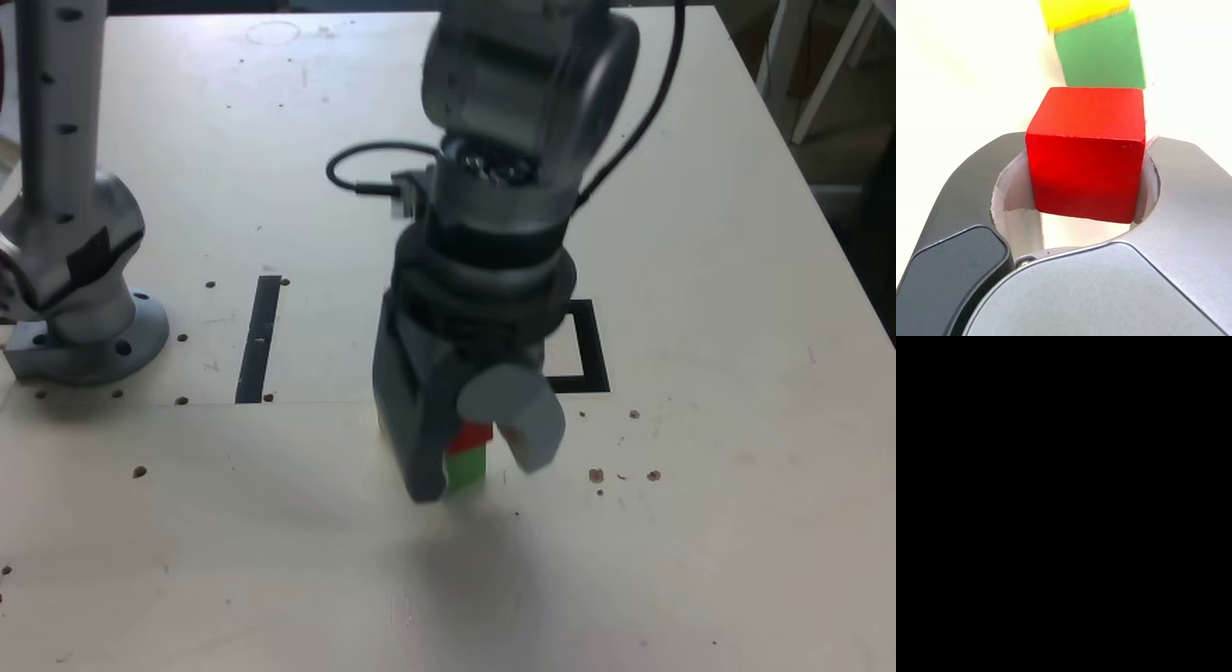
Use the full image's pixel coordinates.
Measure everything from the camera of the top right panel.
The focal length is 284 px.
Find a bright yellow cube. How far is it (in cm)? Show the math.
Pixel: (1083, 1)
Endpoints: (1041, 10), (1125, 10)
Span in the image = 1125 − 1041 = 84 px
Real span ≈ 3.8 cm
Distance = focal length × real span / span in the image = 284 × 3.8 / 84 = 12.8 cm
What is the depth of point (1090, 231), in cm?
26.5
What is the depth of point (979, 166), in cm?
9.6
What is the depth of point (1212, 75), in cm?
17.2
